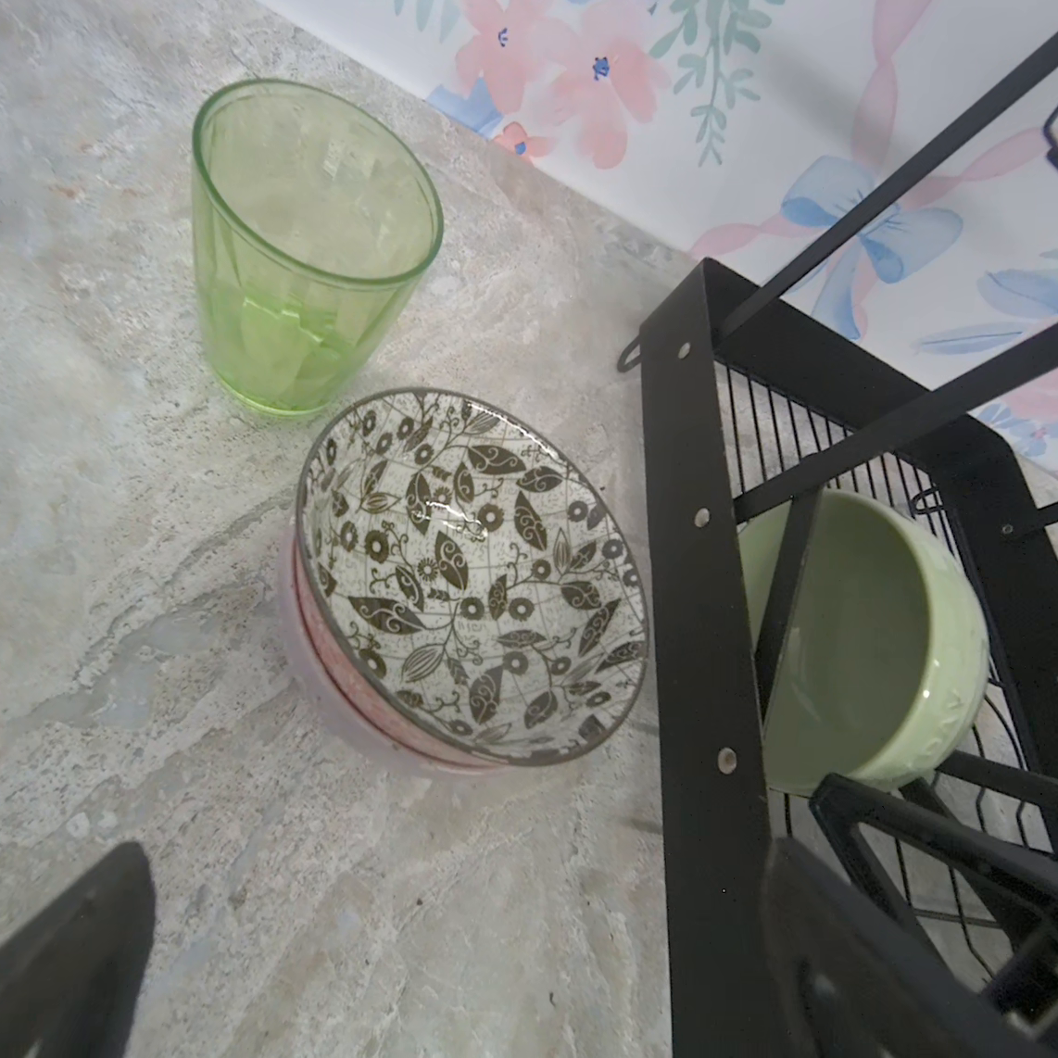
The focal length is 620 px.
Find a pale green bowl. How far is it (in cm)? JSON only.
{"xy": [877, 693], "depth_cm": 22.0}
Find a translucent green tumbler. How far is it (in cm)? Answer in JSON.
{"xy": [334, 160], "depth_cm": 23.7}
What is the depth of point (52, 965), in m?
0.071
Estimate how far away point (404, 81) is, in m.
0.428
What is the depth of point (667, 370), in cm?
32.8
